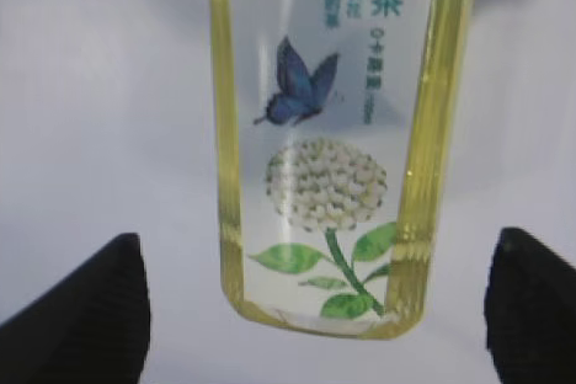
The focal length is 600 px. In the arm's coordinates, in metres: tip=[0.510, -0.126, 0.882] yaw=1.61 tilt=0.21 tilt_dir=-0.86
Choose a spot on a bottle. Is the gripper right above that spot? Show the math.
Bottle: pixel (329, 84)
Going straight down, the gripper lands at: (327, 183)
Error right in the image ≈ 0.000 m
Error up in the image ≈ 0.025 m
Image right, in the arm's axes = (cos(yaw), sin(yaw)) = (cos(1.61), sin(1.61)) = (-0.039, 0.999)
Image up, in the arm's axes = (-sin(yaw), cos(yaw)) = (-0.999, -0.039)
Move = error right × image right + error up × image up = 0.000 × (-0.039, 0.999) + 0.025 × (-0.999, -0.039) = (-0.025, -0.001) m
Goal = tip + move = (0.510, -0.126) + (-0.025, -0.001) = (0.485, -0.127) m
Length of the move = √((-0.025)² + (-0.001)²) = 0.025 m
Lined up (within 0.02 m)? 0.025 ≥ 0.02, so no
